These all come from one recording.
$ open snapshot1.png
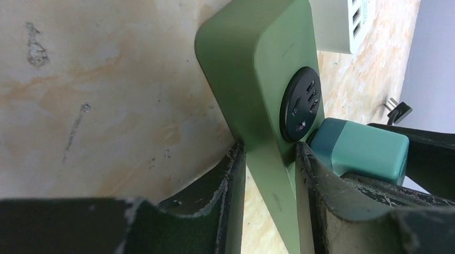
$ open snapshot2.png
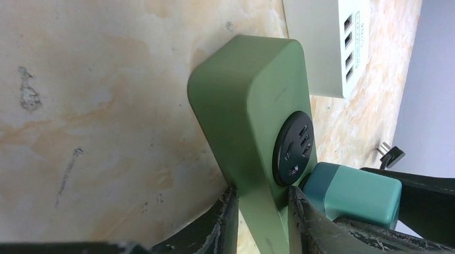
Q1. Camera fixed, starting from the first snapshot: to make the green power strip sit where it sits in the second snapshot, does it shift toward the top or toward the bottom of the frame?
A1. Toward the bottom

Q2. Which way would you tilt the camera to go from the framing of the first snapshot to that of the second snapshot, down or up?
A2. Up

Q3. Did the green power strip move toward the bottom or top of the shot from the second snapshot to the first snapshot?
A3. Top

